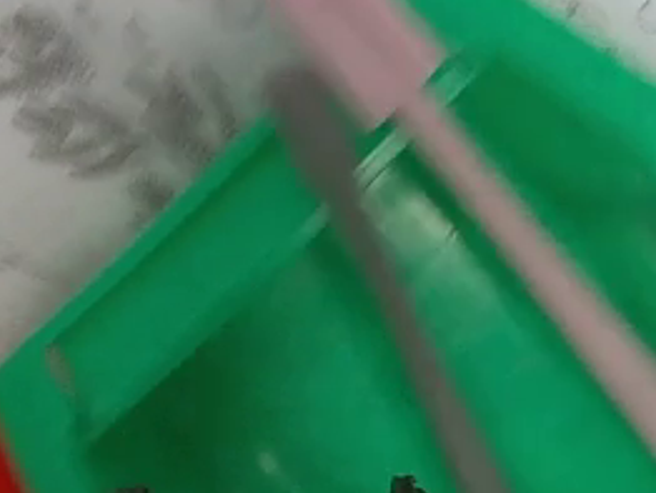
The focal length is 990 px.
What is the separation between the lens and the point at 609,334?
0.644 ft

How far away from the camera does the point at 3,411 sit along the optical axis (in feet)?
0.59

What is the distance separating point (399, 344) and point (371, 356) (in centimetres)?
3.8

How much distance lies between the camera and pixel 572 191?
7.33 inches

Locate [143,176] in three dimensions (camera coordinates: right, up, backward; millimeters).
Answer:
(-40, 15, -214)

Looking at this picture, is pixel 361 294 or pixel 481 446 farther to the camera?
pixel 361 294

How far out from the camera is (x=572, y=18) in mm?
220

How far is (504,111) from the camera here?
0.18 meters

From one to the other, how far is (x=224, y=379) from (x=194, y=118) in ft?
0.19

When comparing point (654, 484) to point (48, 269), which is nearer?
point (48, 269)

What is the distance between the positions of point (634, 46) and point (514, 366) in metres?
0.07

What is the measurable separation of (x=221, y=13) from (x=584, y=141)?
86 millimetres

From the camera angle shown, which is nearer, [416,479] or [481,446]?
[481,446]

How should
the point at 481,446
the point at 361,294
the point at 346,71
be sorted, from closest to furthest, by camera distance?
the point at 346,71, the point at 481,446, the point at 361,294

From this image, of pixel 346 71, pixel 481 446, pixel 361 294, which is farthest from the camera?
pixel 361 294

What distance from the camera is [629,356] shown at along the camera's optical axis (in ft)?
0.66

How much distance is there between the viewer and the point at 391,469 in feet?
0.75

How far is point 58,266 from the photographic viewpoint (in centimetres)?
21.4

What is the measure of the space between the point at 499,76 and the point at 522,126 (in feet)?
0.04

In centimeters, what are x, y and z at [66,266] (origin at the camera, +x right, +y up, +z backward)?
(-5.7, -0.5, -21.5)

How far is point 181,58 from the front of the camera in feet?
0.69

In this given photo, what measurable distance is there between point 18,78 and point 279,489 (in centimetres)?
10.8

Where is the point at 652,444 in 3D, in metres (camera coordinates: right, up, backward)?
(0.071, -0.044, -0.216)
